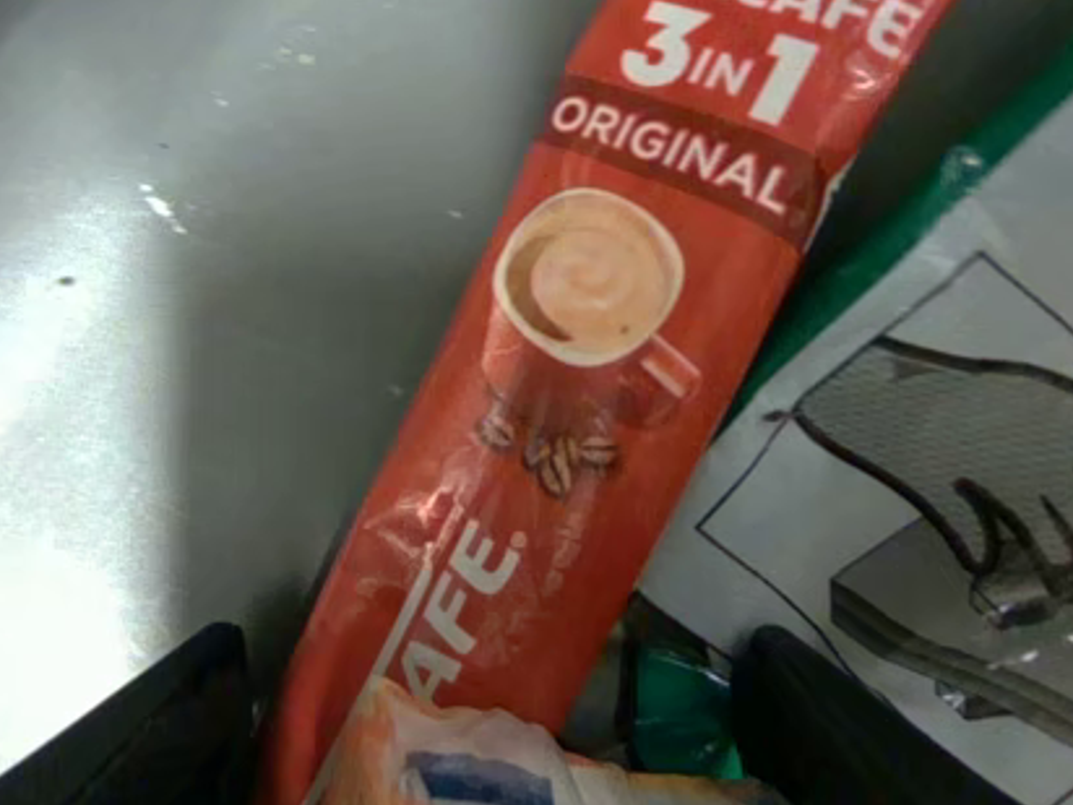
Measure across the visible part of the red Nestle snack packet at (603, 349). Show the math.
Physical size ≈ 2.6 cm
Edges: (475, 278), (719, 414)
Size in the image = √((719 − 475)² + (414 − 278)²) = 279 px
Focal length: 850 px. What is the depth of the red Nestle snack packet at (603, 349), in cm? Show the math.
Depth = focal length × physical size ÷ size in the image = 850 × 2.6 ÷ 279 = 7.9 cm
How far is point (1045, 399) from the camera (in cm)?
8.4
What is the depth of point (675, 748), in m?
0.089
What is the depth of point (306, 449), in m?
0.096
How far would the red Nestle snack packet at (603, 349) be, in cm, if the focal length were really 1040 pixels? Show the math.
Depth = focal length × physical size ÷ size in the image = 1040 × 2.6 ÷ 279 = 9.7 cm
